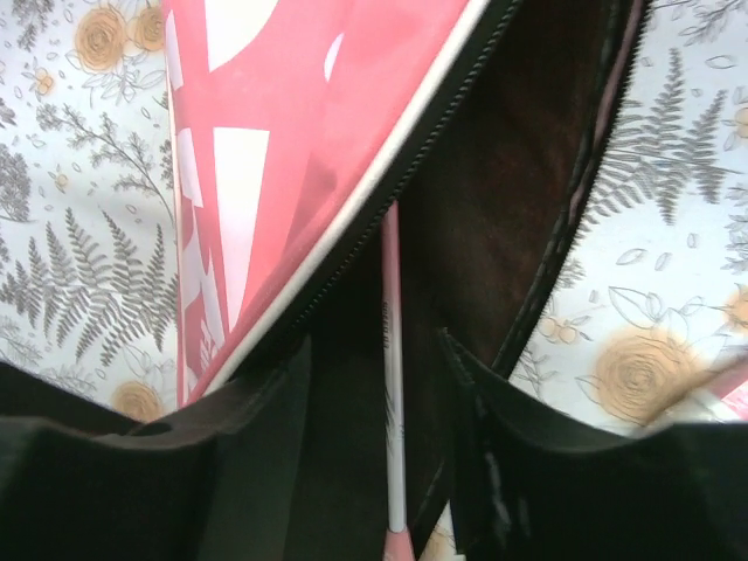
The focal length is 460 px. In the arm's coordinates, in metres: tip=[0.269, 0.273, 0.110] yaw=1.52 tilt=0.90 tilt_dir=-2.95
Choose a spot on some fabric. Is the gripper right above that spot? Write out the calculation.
Fabric: at (87, 192)
Spot straight below the gripper: (421, 322)
Gap right in the image ≈ -0.219 m
Gap up in the image ≈ 0.079 m
Image right, in the arm's axes = (cos(yaw), sin(yaw)) = (cos(1.52), sin(1.52)) = (0.051, 0.999)
Image up, in the arm's axes = (-sin(yaw), cos(yaw)) = (-0.999, 0.051)
Move = gap right · image right + gap up · image up = -0.219 · (0.051, 0.999) + 0.079 · (-0.999, 0.051) = (-0.090, -0.215) m
Goal = tip + move = (0.269, 0.273) + (-0.090, -0.215) = (0.179, 0.058) m
Distance to move = √((-0.090)² + (-0.215)²) = 0.233 m
Lined up (within 0.02 m)? 0.233 ≥ 0.02, so no
